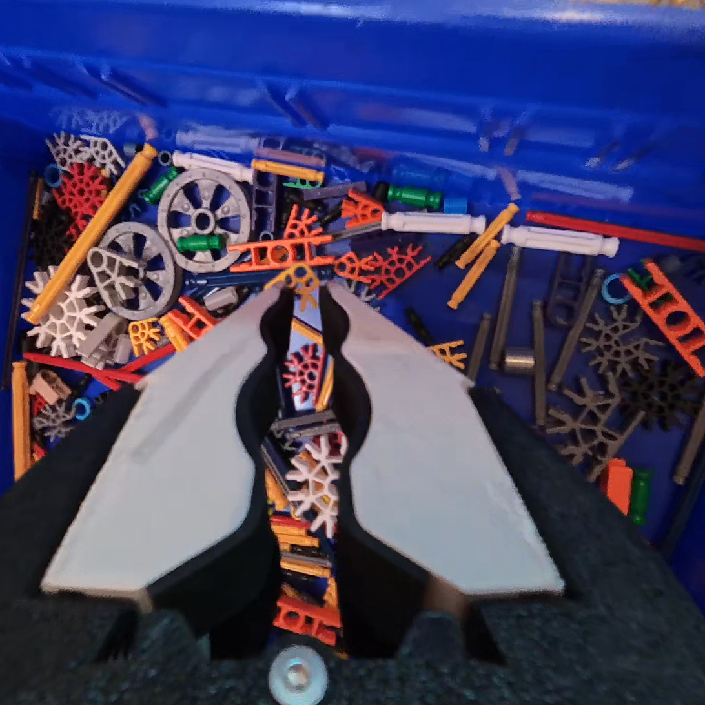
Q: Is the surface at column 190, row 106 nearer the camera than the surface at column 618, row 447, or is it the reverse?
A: the surface at column 190, row 106
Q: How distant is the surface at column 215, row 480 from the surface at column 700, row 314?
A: approximately 15.7 cm
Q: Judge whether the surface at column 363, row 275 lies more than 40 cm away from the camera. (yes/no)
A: no
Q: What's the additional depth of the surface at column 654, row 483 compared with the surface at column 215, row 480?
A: approximately 10.2 cm
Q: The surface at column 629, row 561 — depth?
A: approximately 7.0 cm
